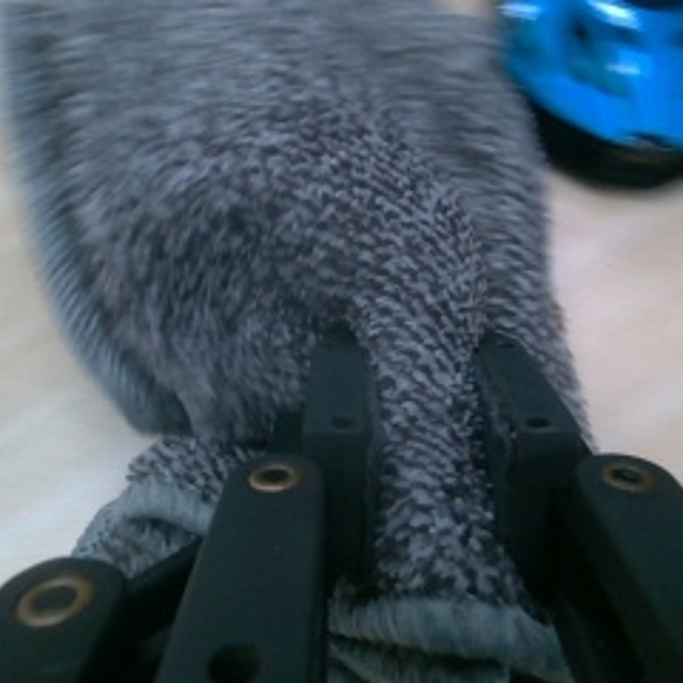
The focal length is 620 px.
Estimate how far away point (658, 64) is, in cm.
12.9
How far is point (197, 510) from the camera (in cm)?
8.6
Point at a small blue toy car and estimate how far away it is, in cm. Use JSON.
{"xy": [655, 78], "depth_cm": 13.0}
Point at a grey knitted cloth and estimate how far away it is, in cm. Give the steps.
Position in the image: (280, 160)
Opposite edges: (92, 370), (550, 297)
Size in pixels = √((550 − 92)² + (370 − 297)²) = 464 px
Physical size ≈ 7.8 cm
Distance = focal length × physical size / size in pixels = 620 × 7.8 / 464 = 10.4 cm
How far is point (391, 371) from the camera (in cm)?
8.9
